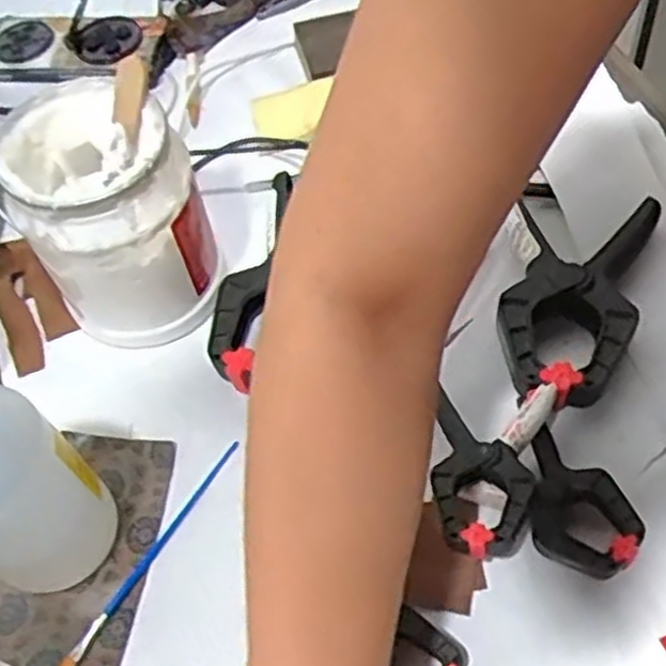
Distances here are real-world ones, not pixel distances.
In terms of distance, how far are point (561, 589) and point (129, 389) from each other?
0.31 m

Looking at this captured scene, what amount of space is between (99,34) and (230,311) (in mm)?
425

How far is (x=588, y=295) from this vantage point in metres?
0.53

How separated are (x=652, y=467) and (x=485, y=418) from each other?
0.11 metres

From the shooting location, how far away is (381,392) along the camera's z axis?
12.41 inches

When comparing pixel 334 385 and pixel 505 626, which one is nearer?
pixel 334 385

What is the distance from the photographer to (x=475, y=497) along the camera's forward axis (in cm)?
47.6

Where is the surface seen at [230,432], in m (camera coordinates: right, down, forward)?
(-0.068, 0.066, 0.527)

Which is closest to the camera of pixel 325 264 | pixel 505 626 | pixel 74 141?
pixel 325 264

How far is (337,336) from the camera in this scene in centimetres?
30.2

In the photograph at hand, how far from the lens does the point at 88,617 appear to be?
1.536 ft

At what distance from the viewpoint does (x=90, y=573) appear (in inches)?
19.00

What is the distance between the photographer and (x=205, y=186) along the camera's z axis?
2.199ft

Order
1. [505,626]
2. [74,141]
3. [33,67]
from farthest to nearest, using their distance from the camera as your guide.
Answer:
1. [33,67]
2. [74,141]
3. [505,626]

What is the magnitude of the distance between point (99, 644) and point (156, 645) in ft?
0.11

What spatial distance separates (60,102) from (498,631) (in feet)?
1.41

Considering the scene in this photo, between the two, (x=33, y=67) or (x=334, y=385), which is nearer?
(x=334, y=385)

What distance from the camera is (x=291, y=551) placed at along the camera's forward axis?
0.32 meters

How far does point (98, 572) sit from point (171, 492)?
0.210ft

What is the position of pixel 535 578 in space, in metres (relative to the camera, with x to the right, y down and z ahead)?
(0.117, 0.142, 0.456)

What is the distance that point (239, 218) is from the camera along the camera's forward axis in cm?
66.7

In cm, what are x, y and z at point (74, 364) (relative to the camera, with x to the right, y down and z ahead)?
(-18.4, 2.2, 56.7)

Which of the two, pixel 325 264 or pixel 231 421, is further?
pixel 231 421
